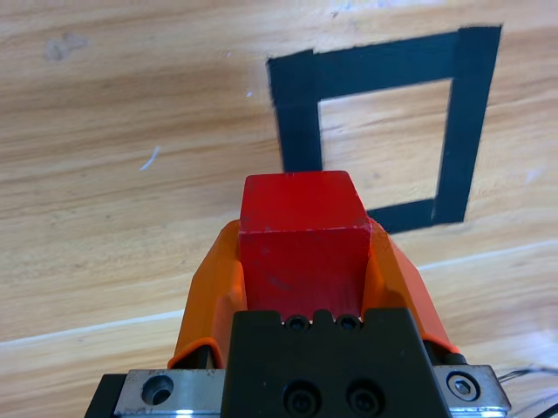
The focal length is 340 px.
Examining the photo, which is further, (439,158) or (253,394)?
(439,158)

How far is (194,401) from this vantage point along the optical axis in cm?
7.2

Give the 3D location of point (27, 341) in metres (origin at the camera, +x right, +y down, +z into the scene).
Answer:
(-0.149, 0.077, 0.201)

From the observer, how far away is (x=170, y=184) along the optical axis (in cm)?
16.3

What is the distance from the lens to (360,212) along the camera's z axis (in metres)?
0.108

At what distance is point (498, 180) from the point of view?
186 millimetres

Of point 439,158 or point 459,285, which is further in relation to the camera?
point 459,285

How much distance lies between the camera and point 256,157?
16.2 centimetres

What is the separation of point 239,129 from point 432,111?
0.092 metres

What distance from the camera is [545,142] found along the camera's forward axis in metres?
0.178

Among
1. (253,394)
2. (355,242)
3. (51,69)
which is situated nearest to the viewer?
(253,394)

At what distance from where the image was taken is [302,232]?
0.103m

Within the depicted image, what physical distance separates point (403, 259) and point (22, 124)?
0.520ft

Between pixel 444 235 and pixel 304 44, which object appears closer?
pixel 304 44

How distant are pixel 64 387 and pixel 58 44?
21.3cm

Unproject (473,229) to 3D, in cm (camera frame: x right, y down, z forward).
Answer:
(11.6, 1.1, 20.2)

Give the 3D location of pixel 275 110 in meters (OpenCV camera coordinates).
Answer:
(-0.001, -0.045, 0.152)

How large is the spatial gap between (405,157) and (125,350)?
0.665 ft

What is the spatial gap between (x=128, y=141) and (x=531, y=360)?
1.129 ft

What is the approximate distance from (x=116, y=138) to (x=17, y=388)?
0.626 ft

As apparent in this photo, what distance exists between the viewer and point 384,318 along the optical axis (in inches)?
3.07

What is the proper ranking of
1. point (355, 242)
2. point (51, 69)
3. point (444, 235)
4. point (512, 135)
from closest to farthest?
point (355, 242), point (51, 69), point (512, 135), point (444, 235)

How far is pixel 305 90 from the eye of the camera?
0.149 m
